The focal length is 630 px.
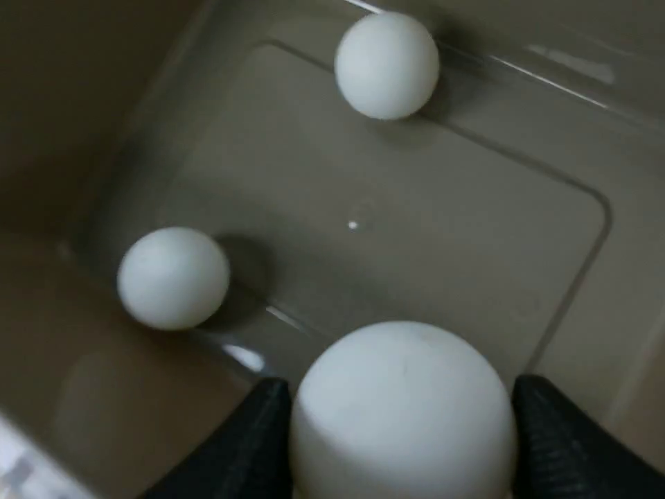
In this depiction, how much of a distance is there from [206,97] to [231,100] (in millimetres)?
13

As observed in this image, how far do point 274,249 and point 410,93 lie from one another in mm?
82

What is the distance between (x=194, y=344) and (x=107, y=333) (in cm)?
3.3

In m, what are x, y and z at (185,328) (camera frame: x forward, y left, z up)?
(0.240, 0.055, -0.030)

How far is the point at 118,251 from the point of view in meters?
0.280

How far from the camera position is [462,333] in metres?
0.225

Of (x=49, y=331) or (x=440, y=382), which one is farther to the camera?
(x=49, y=331)

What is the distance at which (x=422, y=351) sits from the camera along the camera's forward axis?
10.4cm

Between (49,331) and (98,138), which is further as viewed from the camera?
(98,138)

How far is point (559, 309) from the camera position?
21.6 centimetres

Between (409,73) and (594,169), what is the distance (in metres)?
0.076

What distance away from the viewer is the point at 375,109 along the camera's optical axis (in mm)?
234

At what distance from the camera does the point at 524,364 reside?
0.216m

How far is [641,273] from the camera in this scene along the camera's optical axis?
0.210 m

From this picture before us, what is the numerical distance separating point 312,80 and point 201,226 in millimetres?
78

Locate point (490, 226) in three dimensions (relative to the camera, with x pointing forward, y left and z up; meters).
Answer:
(0.230, -0.059, 0.008)

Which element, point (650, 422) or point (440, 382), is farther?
point (650, 422)

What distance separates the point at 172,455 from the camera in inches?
7.39

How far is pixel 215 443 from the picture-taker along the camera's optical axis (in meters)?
0.092

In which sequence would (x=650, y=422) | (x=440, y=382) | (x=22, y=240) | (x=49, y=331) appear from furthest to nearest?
(x=22, y=240) > (x=49, y=331) > (x=650, y=422) > (x=440, y=382)

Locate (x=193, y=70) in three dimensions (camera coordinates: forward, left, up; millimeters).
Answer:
(289, 62, 80)

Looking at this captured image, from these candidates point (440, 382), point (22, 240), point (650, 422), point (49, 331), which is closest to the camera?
point (440, 382)

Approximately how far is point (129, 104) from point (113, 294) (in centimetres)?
8.5
